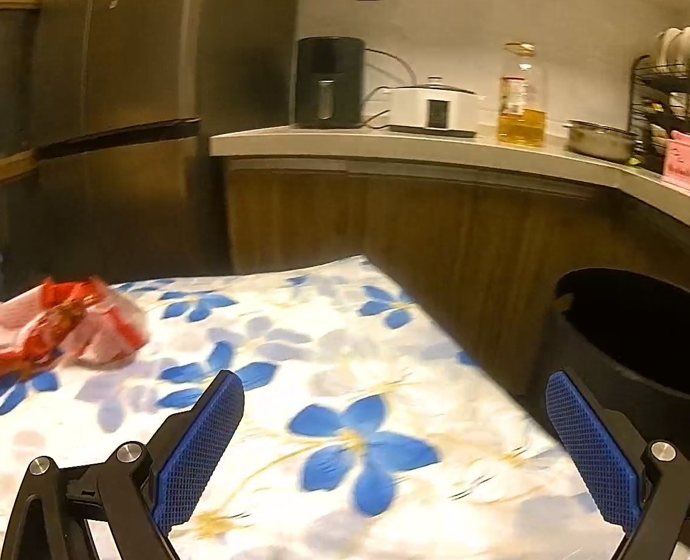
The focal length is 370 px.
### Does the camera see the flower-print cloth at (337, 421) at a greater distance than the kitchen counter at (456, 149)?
Nope

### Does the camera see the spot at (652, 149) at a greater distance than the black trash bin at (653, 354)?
Yep

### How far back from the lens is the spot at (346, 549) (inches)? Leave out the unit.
6.3

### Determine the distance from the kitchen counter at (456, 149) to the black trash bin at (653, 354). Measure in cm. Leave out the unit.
57.6

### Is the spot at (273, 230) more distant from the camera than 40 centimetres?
Yep

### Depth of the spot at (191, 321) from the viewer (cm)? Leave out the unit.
37.3

